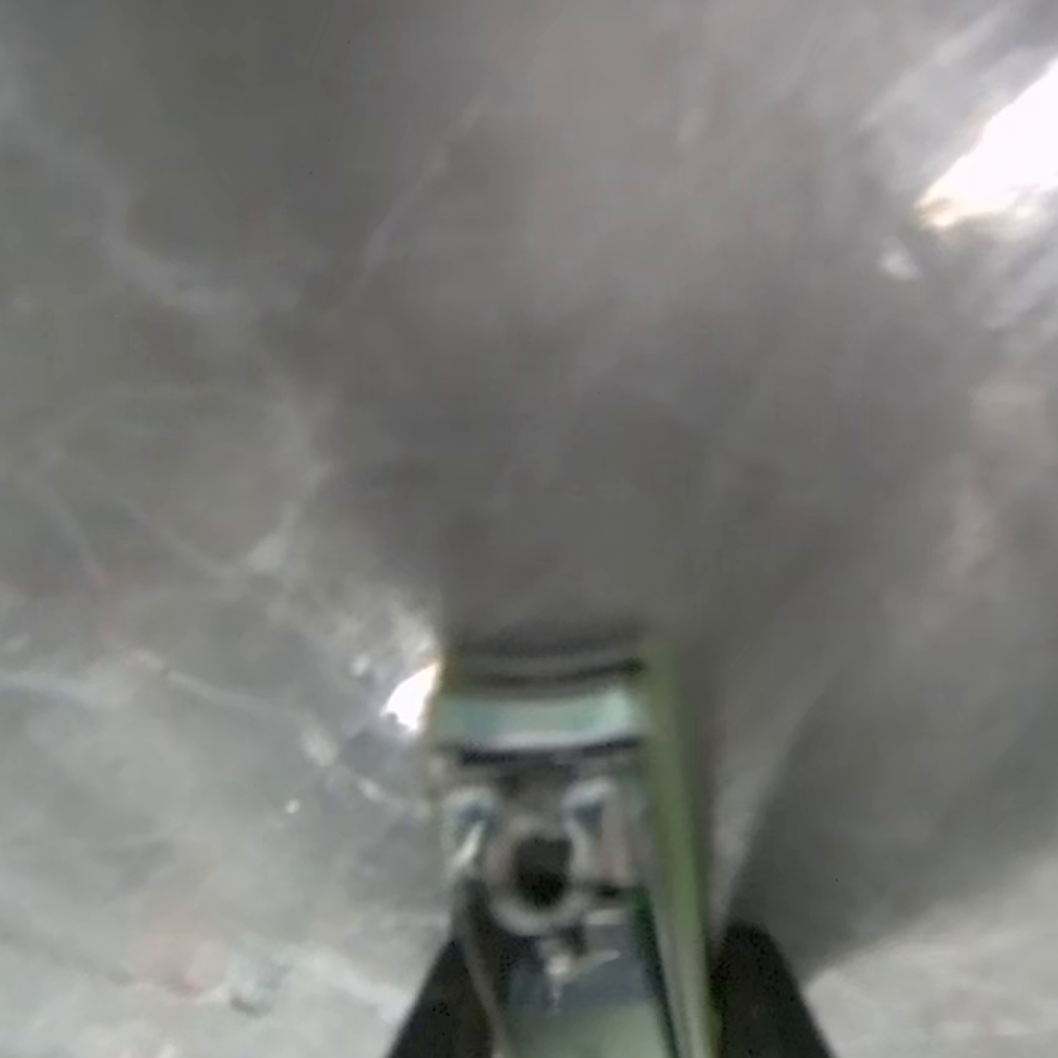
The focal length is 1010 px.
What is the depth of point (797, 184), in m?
0.061
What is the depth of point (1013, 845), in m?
0.084
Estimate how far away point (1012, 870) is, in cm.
8.5
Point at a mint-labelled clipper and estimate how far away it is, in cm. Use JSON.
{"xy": [559, 750], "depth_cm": 7.5}
